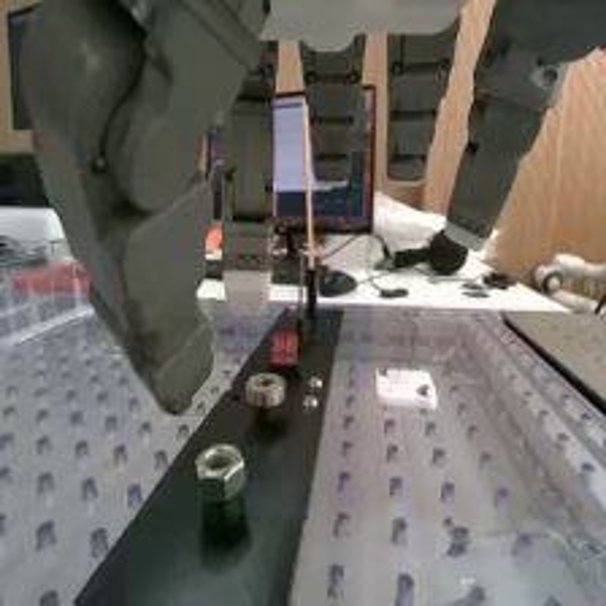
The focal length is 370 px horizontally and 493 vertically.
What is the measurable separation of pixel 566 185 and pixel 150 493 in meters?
2.915

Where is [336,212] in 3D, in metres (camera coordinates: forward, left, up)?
(1.074, -0.086, 0.195)

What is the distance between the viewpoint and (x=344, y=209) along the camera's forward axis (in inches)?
42.03

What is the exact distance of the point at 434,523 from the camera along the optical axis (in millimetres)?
158

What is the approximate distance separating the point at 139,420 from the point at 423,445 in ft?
0.563

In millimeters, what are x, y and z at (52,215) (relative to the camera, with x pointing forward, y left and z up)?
(1093, 756, 194)

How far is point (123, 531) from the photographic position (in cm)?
15.5

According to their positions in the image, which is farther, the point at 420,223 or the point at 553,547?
the point at 420,223

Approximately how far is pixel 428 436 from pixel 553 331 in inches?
9.99

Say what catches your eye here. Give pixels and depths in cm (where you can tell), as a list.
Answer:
- rounder metal nut (266, 390): 21.0 cm
- upright thin wooden stick (309, 204)
- small red block (285, 347): 27.1 cm
- black plate (290, 474): 17.6 cm
- shiny hex nut (220, 472): 14.7 cm

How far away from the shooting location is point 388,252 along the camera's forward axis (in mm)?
1141

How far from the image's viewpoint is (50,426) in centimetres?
22.5

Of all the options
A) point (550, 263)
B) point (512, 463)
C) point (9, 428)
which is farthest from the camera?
point (550, 263)

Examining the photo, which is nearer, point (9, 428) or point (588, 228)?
point (9, 428)

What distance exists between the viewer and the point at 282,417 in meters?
0.220

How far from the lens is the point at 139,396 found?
0.257 m

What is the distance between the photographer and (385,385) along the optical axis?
0.257 m

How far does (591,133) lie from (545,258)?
25.28 inches
